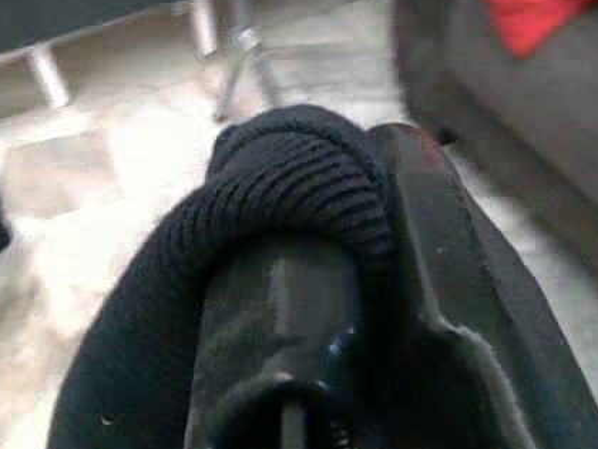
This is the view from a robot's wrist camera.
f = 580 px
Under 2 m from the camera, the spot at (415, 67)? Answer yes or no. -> Yes
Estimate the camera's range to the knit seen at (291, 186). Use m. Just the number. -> 0.061
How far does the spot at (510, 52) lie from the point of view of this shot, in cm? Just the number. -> 77.4
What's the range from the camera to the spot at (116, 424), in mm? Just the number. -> 82
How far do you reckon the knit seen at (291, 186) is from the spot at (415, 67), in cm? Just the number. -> 102.4
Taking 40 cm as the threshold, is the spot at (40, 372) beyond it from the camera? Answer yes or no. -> Yes
